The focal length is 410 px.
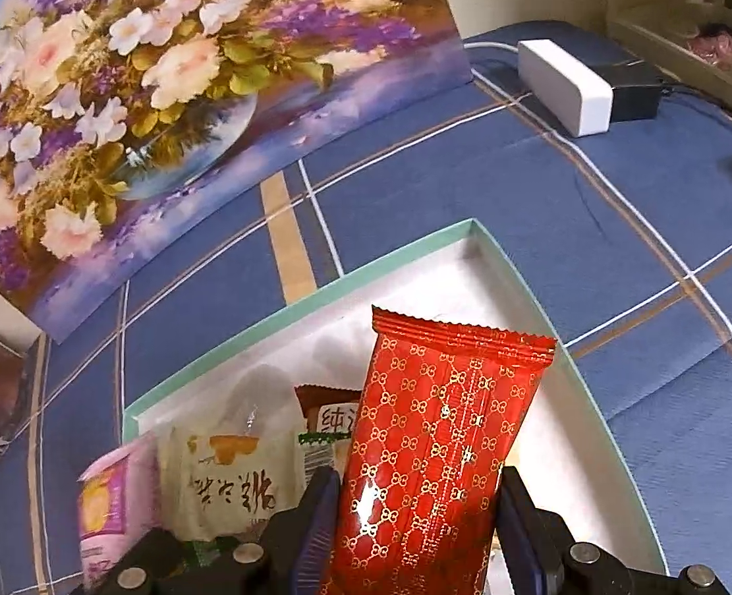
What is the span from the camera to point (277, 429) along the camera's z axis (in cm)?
23.9

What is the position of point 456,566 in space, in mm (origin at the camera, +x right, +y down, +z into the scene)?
(23, 71, 88)

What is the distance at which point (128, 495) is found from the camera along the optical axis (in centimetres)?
13.3

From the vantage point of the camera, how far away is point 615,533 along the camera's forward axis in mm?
139

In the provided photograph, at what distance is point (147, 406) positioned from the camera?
269mm

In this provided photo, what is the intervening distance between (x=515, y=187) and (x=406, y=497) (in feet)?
0.780

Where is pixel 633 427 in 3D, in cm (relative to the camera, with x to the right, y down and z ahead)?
(13.5, 6.1, 16.4)

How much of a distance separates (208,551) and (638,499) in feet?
0.684

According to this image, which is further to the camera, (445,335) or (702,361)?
(702,361)

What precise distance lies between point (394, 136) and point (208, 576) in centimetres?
35.7

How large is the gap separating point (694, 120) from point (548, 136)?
0.151m

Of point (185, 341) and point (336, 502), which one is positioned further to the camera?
point (185, 341)

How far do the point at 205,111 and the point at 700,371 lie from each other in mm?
425

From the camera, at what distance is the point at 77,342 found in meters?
0.410

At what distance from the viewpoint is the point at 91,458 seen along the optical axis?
305 millimetres

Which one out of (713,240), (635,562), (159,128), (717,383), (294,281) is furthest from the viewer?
(159,128)

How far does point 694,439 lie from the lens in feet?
0.481

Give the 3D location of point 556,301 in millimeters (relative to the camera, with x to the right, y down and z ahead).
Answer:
(109, 0, 216)

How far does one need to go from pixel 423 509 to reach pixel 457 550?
1.5 cm

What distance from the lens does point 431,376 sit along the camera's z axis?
0.371 feet

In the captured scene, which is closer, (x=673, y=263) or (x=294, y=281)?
(x=673, y=263)

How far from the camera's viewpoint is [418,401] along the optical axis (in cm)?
11.1

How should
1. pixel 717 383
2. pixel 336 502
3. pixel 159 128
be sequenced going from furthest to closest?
1. pixel 159 128
2. pixel 717 383
3. pixel 336 502
